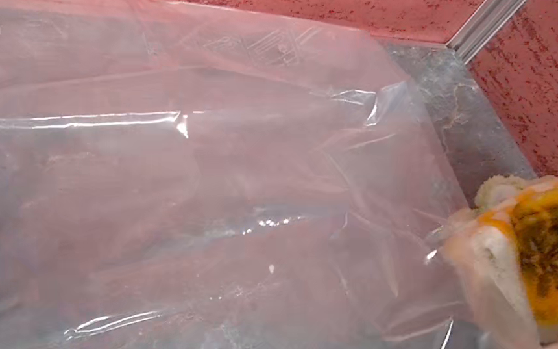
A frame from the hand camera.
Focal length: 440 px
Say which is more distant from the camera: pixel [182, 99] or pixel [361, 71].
Pixel [361, 71]
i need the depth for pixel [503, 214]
42.6 centimetres
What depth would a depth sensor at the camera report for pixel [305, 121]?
49.0 centimetres
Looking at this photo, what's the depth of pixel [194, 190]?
37.4 centimetres
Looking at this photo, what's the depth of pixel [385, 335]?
38.2 centimetres
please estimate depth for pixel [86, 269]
29.2 centimetres
